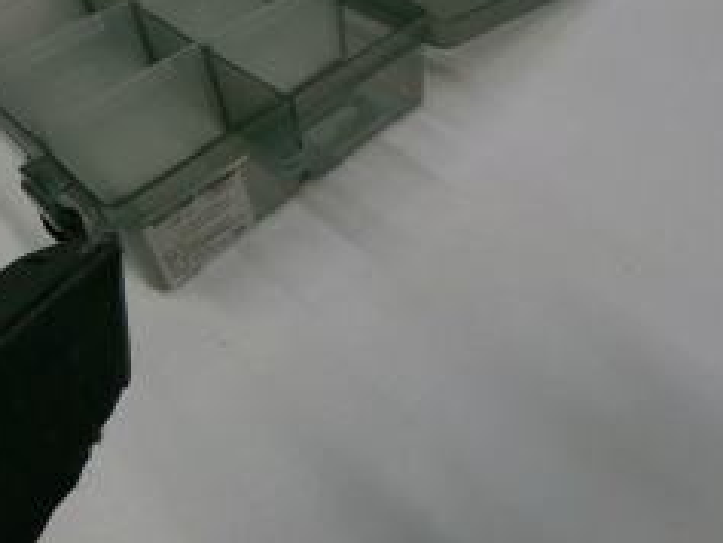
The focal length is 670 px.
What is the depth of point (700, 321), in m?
0.191
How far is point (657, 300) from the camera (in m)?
0.198
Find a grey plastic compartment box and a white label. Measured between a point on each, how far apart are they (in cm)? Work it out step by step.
Grey plastic compartment box: at (181, 35), depth ≈ 24.2 cm
White label: at (205, 224), depth ≈ 20.5 cm
Difference in the image plane ≈ 7.1 cm
Depth difference = 24.2 − 20.5 = 3.7 cm
Straight-line distance = √(difference in the image plane² + depth difference²) = √(7.1² + 3.7²) = 8.0 cm
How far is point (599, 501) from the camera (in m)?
0.160
